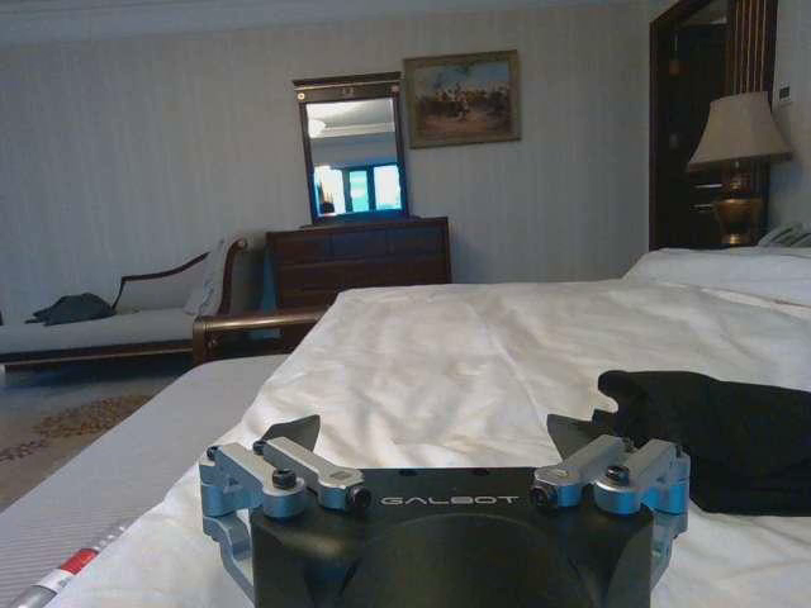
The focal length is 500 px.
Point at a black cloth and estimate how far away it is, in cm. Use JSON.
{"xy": [71, 309], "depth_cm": 330.2}
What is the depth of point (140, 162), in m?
3.53
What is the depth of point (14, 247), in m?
3.58
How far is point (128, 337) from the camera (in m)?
3.00
